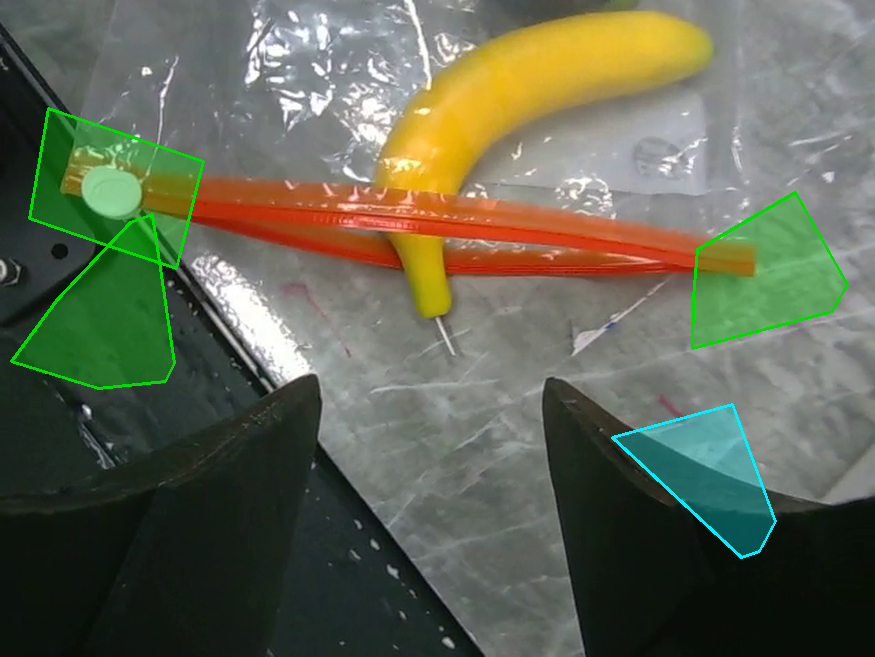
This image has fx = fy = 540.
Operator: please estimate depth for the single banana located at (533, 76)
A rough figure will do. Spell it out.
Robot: twenty centimetres
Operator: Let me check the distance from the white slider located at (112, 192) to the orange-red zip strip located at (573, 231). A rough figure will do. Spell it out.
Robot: fifteen centimetres
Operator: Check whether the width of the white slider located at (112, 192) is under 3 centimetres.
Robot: yes
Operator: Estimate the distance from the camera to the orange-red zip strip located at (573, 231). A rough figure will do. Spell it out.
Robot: nineteen centimetres
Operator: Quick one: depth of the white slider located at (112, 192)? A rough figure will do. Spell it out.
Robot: sixteen centimetres
